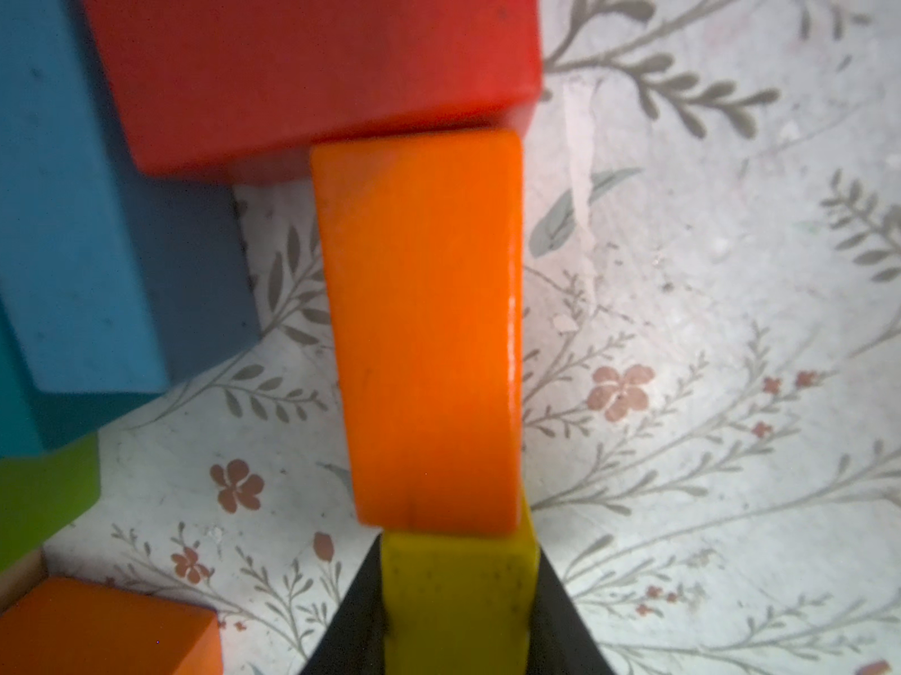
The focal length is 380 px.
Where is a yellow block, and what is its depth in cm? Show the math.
Location: (458, 584)
Edges: (382, 586), (535, 586)
Apparent size = 535 - 382 = 153 px
Real size ≈ 2.8 cm
Depth = focal length * real size / apparent size = 380 * 2.8 / 153 = 7.0 cm
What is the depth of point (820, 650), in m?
0.096
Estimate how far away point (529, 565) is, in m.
0.069
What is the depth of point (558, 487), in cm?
9.2
